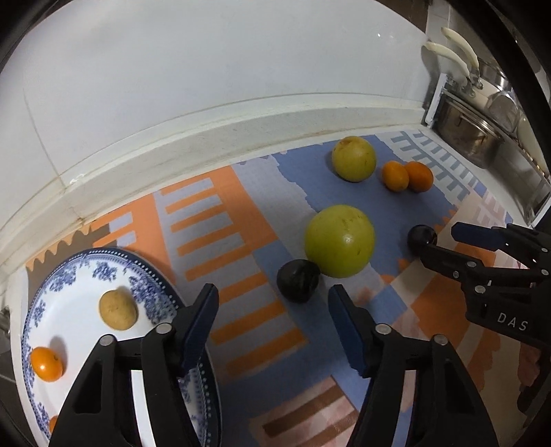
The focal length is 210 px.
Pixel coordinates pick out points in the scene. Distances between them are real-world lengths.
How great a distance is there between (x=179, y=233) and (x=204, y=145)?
0.350ft

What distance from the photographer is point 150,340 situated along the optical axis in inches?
2.48

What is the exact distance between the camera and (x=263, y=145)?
0.25 meters

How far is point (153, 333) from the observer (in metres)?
0.07

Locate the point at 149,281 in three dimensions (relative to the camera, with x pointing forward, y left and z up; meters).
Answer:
(0.126, 0.086, -0.033)

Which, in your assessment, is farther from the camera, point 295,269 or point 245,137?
point 245,137

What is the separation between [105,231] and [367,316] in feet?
0.74

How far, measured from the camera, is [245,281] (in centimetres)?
14.5

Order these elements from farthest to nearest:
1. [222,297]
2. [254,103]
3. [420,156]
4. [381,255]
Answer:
1. [420,156]
2. [254,103]
3. [381,255]
4. [222,297]

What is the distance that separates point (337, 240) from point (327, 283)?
0.130 ft

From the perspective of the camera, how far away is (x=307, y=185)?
0.21m

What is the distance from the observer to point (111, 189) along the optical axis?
0.18m

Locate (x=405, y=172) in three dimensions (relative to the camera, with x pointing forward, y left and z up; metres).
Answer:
(0.196, -0.147, 0.068)

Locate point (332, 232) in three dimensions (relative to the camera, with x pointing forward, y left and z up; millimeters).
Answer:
(122, -35, 1)

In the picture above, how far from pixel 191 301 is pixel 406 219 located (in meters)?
0.21

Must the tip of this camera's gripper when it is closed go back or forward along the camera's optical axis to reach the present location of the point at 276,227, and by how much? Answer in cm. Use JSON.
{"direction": "forward", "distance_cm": 4.4}

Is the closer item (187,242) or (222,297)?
(222,297)

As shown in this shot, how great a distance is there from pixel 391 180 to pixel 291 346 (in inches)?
7.51

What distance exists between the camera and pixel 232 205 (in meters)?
0.19

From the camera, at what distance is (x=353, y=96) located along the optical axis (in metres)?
0.27

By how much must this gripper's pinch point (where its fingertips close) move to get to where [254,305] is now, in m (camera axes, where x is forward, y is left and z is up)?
(0.004, 0.012, -0.013)

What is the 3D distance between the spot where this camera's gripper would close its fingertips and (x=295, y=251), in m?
0.04

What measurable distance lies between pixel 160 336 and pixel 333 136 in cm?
31.0

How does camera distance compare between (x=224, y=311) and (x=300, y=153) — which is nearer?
(x=224, y=311)

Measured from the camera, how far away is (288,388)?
0.333ft

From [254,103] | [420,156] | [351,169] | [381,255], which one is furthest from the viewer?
[420,156]

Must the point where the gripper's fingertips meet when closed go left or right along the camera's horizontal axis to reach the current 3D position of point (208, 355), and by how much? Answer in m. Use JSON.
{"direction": "left", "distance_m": 0.036}
